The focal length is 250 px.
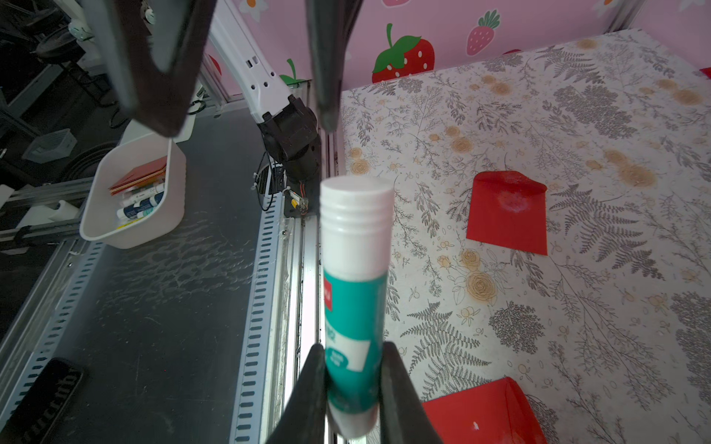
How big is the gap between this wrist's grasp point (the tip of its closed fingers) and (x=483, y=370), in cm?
27.9

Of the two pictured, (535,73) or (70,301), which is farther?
(535,73)

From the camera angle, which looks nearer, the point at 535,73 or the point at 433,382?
the point at 433,382

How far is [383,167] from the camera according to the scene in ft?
1.56

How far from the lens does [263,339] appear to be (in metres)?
0.35

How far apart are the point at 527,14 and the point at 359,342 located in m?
0.80

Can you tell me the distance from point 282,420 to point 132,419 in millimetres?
429

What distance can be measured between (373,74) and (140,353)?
720 millimetres

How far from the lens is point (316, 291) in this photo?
373mm

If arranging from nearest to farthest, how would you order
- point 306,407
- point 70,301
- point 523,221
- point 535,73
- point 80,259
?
point 306,407
point 523,221
point 70,301
point 80,259
point 535,73

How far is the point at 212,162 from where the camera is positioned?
1.783 ft

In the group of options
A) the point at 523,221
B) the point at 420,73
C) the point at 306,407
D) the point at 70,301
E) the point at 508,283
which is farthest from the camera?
the point at 420,73

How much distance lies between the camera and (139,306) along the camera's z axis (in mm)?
402

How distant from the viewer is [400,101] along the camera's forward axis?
56.4 centimetres

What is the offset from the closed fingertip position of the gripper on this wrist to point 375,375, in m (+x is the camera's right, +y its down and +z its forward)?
(0.007, -0.004, -0.017)

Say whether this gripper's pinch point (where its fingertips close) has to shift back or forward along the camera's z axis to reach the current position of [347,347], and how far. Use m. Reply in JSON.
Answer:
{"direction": "back", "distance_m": 0.022}

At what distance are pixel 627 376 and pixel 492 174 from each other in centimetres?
27.3

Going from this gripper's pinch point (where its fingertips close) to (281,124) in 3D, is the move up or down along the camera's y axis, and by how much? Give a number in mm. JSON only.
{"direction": "up", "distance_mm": 189}

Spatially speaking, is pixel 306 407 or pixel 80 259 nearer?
pixel 306 407

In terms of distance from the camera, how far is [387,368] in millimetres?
81

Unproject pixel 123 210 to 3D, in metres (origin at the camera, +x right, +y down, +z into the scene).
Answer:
(-0.442, -0.014, 0.480)

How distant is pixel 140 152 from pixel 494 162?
2.355 feet

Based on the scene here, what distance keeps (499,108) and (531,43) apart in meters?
0.28

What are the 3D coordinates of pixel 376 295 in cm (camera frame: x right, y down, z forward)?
(0.7, 2.0, 7.0)

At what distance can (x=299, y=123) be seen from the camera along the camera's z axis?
0.41 metres

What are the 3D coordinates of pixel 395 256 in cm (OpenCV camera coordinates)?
(6.8, 5.6, 38.2)

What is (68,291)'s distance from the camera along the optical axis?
438 millimetres
